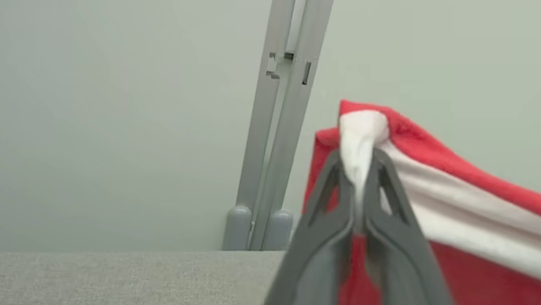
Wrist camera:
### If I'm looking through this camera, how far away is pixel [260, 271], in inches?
15.8 inches

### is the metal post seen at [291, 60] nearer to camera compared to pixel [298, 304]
nope

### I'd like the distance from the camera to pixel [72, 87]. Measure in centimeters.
59.2 centimeters

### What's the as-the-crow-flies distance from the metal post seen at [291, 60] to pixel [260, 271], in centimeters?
33.3 centimeters

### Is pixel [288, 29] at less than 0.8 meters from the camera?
yep

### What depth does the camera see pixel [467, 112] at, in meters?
0.698 meters

